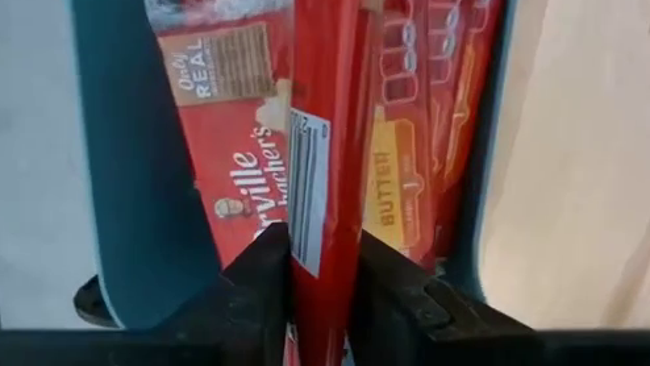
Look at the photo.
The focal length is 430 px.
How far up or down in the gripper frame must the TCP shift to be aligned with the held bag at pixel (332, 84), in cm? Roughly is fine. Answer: 4 centimetres up
